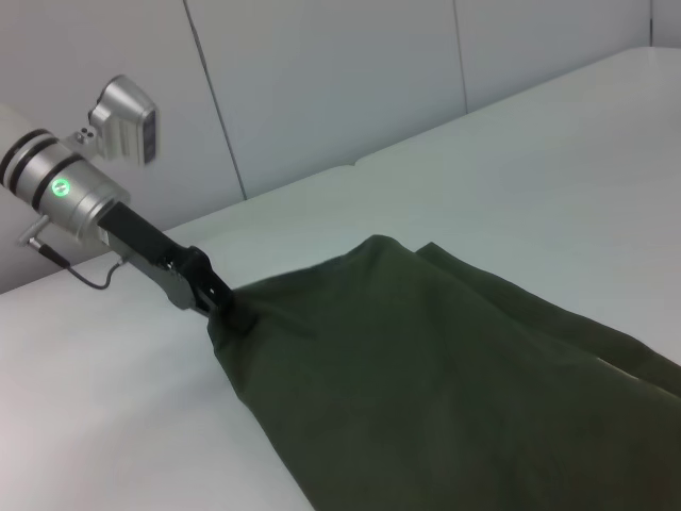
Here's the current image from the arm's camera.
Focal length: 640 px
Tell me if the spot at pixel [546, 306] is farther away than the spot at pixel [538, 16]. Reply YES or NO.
NO
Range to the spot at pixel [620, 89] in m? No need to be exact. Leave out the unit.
0.95
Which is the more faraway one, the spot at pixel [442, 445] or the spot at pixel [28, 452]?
spot at pixel [28, 452]
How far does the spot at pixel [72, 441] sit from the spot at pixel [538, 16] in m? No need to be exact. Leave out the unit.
0.90
